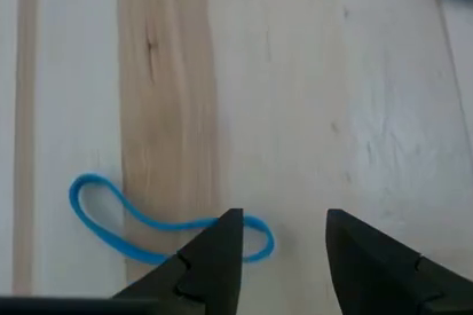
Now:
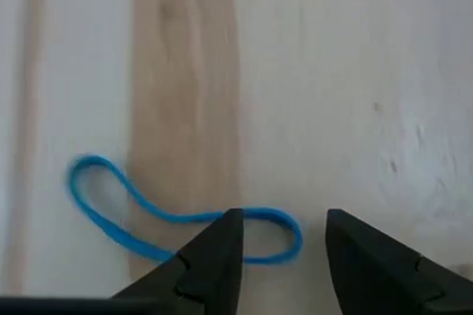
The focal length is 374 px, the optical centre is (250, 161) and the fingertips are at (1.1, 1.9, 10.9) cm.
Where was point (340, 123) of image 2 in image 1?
[304, 140]
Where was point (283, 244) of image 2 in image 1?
[259, 244]
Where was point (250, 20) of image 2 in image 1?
[225, 50]
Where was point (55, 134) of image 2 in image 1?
[55, 154]
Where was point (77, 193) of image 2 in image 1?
[79, 206]
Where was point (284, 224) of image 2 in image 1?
[256, 227]
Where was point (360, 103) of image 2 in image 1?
[320, 123]
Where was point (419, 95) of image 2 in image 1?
[369, 115]
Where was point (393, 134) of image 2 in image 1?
[348, 149]
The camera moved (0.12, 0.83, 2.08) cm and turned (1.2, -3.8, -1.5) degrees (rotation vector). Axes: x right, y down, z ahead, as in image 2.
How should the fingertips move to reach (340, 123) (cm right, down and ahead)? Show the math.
In image 1: (304, 140)
Lens distortion: small
Corrected for the turn = (304, 140) rotated by (-1.2, 3.8, 1.5) degrees = (330, 149)
Disparity in y = 149 − 123 = 26 px
Pixels from centre = 149 − 161 = -12 px
Depth = (focal length × move down − pixels from centre × move ahead) / disparity = (374 × 0.83 − (-12) × 2.08) / 26 = (310.42 − (-24.96)) / 26 = 335.38 / 26 = 12.9 cm
Right of the camera = (x − centre x) × depth / focal length = (340 − 250) × 12.9 / 374 = 3.1 cm
Down from the camera = (y − centre y) × depth / focal length = (123 − 161) × 12.9 / 374 = -1.3 cm
Offset = (right, down, depth) − fingertips = (3.1, -1.3, 12.9) − (1.1, 1.9, 10.9) = (2.0, -3.2, 2.0) cm
Between the fingers? no
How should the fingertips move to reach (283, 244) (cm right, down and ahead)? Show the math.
In image 1: (259, 244)
Lens distortion: small
Corrected for the turn = (259, 244) rotated by (-1.2, 3.8, 1.5) degrees = (282, 253)
Disparity in y = 253 − 244 = 9 px, too small to triangulate
Estimated depth ≈ 11.6 cm
Right of the camera = (x − centre x) × depth / focal length = (283 − 250) × 11.6 / 374 = 1.0 cm
Down from the camera = (y − centre y) × depth / focal length = (244 − 161) × 11.6 / 374 = 2.6 cm
Offset = (right, down, depth) − fingertips = (1.0, 2.6, 11.6) − (1.1, 1.9, 10.9) = (-0.1, 0.7, 0.7) cm
Between the fingers? yes
